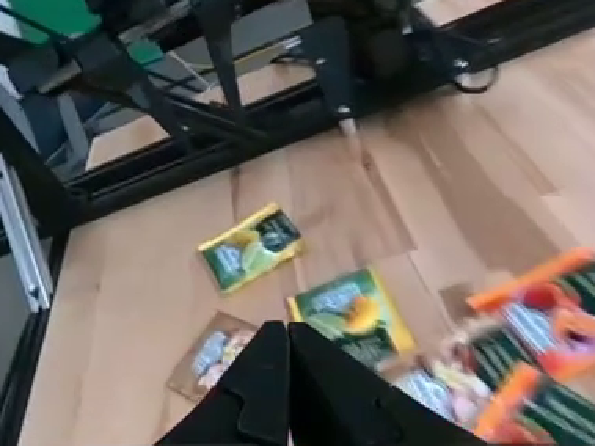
Would the yellow lemon packet at pixel column 244, row 253 make it through a 12 cm-wide passage? Return a boolean.
true
